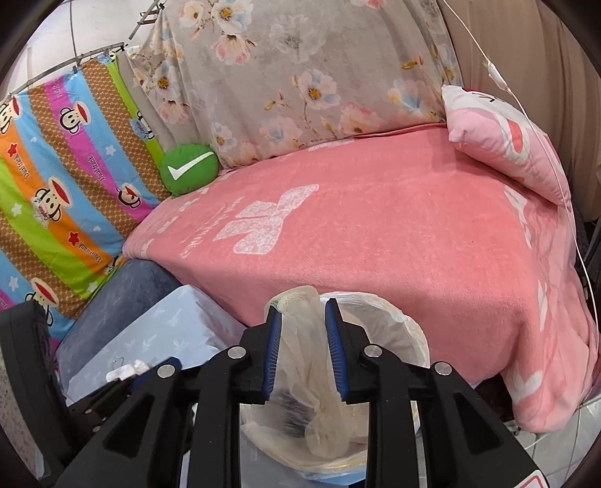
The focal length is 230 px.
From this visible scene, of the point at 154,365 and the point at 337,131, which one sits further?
the point at 337,131

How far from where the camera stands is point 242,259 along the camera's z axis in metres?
0.46

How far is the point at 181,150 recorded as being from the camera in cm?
111.1

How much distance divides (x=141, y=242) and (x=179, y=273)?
395 mm

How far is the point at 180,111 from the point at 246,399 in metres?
1.35

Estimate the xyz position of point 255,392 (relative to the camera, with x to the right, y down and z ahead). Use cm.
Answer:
(-1.6, 4.7, 6.7)

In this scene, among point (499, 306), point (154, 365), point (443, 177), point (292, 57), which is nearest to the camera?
point (499, 306)

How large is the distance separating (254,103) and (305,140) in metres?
0.28

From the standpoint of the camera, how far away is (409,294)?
0.926 ft

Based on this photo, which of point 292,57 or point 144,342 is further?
point 292,57

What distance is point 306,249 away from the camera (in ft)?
1.35

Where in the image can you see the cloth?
(304, 338)

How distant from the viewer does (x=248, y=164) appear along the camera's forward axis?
1151 mm

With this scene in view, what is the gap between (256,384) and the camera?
0.07 meters

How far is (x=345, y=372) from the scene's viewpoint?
7.5 cm

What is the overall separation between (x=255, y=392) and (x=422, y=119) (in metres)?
0.88

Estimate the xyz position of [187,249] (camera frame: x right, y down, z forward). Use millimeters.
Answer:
(-317, -7, 591)

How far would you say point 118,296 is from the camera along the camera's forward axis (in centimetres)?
69.3
